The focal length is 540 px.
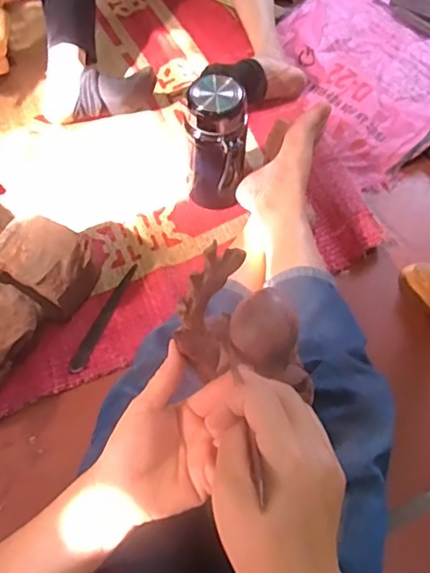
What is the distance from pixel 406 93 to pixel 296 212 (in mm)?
454

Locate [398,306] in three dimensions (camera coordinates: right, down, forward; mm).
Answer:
(287, 32, 846)

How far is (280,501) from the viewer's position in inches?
10.82

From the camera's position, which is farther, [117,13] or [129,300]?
[117,13]

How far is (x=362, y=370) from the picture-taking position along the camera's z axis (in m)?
0.556

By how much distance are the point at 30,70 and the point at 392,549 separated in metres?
1.062

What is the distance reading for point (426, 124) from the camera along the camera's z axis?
3.161ft

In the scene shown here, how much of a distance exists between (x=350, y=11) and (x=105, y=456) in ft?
3.633

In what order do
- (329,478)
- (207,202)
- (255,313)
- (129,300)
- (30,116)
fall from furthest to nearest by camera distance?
(30,116) > (207,202) > (129,300) > (255,313) > (329,478)

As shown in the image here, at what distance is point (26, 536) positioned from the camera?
14.93 inches

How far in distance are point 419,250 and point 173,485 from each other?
2.202 feet

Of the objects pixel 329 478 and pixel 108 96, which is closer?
pixel 329 478

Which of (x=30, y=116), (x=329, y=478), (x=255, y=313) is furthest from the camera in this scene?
(x=30, y=116)

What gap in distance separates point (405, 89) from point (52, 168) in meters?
0.685

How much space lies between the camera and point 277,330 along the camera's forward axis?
14.81 inches

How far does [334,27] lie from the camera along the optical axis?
1.120 m

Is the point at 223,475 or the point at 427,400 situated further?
the point at 427,400

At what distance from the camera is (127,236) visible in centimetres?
90.5

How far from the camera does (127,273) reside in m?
0.869

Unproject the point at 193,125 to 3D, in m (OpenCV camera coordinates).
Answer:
(-0.032, -0.238, 0.804)

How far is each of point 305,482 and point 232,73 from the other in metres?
0.837

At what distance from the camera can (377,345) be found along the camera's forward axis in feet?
2.702

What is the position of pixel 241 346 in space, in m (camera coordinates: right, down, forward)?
(0.019, 0.043, 0.385)
